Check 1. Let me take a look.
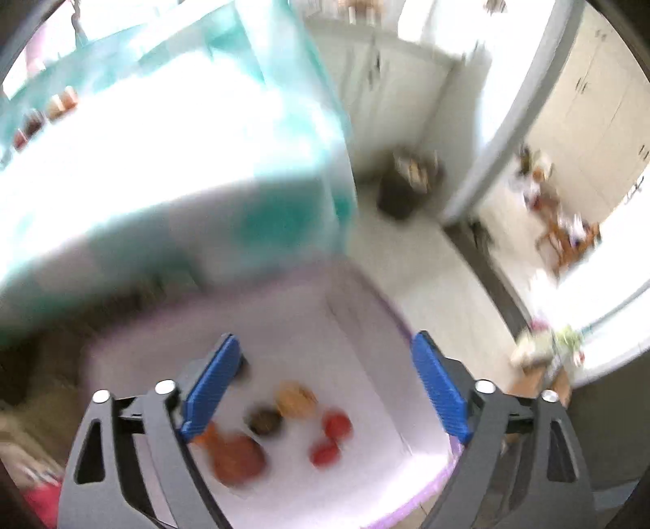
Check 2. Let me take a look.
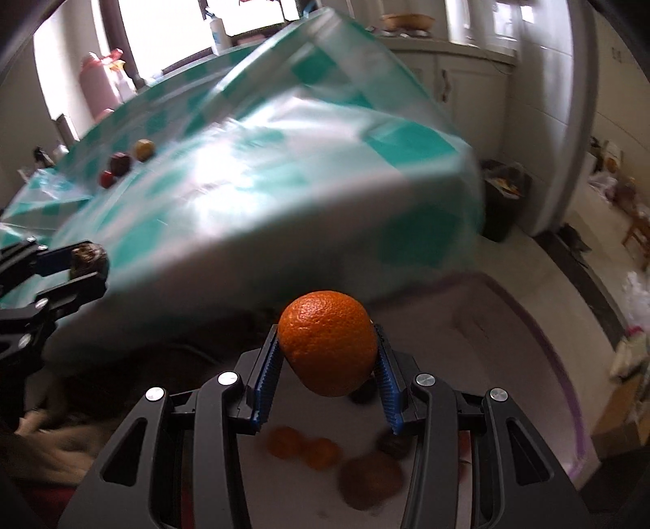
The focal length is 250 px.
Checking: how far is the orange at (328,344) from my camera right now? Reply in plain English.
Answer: It's about 8.6 centimeters away.
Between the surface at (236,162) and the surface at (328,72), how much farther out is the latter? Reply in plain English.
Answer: The surface at (328,72) sits 4.7 centimeters further back.
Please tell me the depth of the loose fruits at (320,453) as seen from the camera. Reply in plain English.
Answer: 20.6 centimeters from the camera.
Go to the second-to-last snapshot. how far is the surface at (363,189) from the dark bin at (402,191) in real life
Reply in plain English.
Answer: Roughly 29.4 centimeters in a straight line.
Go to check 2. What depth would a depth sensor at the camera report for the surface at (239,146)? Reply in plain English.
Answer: It's 22.9 centimeters away.
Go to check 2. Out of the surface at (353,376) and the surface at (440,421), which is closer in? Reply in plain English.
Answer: The surface at (440,421), it seems.
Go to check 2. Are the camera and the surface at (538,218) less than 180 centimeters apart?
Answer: yes
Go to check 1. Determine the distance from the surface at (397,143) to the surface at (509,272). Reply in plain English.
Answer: Best guess: 93.8 centimeters.
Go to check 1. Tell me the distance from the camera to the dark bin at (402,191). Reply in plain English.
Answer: About 95.6 centimeters from the camera.
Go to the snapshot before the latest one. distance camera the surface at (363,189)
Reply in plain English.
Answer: Around 120.7 centimeters.
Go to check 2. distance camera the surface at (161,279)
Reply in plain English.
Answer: Estimated at 12.9 centimeters.
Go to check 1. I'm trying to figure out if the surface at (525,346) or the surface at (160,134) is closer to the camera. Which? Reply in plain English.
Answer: the surface at (160,134)
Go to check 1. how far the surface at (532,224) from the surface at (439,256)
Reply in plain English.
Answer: I get 131.1 centimeters.
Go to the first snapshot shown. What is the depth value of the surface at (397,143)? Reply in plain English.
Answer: It's 100.8 centimeters away.
